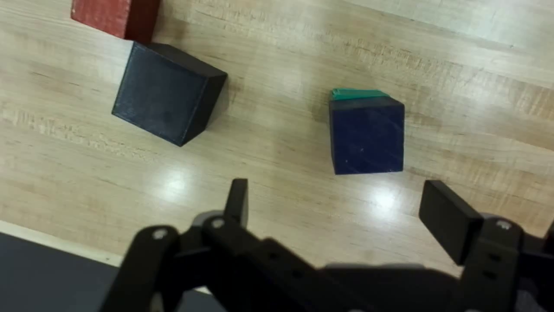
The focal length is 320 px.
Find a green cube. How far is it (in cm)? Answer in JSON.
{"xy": [357, 93], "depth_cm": 28.8}
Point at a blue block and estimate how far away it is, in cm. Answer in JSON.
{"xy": [368, 138], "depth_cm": 23.8}
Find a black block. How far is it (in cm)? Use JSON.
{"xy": [160, 91], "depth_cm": 25.9}
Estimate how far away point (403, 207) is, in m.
0.34
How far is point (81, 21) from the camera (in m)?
0.27
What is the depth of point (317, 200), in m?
0.35
